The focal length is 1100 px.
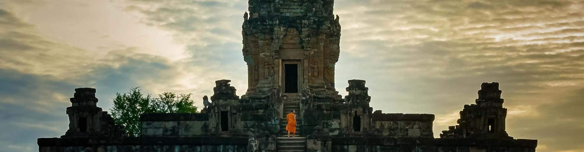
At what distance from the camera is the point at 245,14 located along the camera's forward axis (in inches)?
2083

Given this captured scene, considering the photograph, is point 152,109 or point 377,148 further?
point 152,109

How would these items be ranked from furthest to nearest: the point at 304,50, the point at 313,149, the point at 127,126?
the point at 127,126 → the point at 304,50 → the point at 313,149

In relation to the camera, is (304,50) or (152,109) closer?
(304,50)

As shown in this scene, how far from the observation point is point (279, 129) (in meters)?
47.0

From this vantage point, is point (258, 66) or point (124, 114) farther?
point (124, 114)

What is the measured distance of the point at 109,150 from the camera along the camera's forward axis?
43750 millimetres

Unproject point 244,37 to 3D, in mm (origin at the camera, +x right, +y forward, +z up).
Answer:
(-2312, 52969, 1871)

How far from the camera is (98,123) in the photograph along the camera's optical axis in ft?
149

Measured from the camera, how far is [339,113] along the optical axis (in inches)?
1895

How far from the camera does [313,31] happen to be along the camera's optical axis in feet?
168

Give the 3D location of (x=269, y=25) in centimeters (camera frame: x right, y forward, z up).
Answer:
(-103, 5150, 239)

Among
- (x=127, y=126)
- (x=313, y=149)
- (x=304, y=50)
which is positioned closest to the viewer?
(x=313, y=149)

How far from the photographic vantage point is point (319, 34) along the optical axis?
170 ft

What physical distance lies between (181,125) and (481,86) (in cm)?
1302

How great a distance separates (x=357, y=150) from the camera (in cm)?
4253

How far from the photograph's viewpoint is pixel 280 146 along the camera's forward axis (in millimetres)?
42469

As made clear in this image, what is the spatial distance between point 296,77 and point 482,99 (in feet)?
33.2

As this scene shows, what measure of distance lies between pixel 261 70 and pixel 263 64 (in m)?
0.32

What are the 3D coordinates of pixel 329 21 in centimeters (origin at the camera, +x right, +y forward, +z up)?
(177, 5206, 257)

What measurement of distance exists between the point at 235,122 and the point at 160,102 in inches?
798

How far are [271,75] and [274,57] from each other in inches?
40.0

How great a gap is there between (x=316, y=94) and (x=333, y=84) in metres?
2.35
